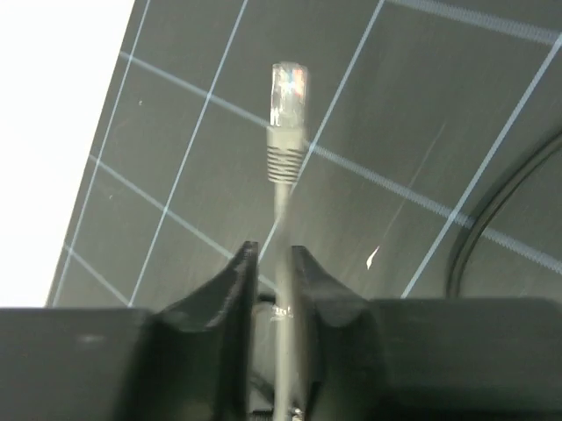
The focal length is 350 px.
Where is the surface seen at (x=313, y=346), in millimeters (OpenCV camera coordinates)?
(7, 31, 78)

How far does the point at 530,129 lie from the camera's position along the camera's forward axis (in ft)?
0.633

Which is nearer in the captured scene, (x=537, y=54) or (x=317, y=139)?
(x=537, y=54)

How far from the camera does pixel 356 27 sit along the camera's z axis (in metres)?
0.235

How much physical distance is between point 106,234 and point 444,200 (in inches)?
12.45

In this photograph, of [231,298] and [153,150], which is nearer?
[231,298]

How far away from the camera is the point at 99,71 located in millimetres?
354

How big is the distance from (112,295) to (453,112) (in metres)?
0.346

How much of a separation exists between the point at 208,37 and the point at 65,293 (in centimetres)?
31.8

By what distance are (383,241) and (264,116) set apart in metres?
0.130

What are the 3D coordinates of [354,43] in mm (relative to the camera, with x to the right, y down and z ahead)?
(50, -117, 236)

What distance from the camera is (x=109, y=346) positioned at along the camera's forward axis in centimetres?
3.2

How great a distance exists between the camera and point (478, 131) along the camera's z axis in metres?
0.205

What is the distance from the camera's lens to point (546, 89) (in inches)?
7.46

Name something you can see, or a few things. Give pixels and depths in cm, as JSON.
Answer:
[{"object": "plug", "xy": [288, 88], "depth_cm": 13.8}]

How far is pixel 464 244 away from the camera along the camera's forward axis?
210mm

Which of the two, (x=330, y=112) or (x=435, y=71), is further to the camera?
(x=330, y=112)

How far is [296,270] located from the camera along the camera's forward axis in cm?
11.5
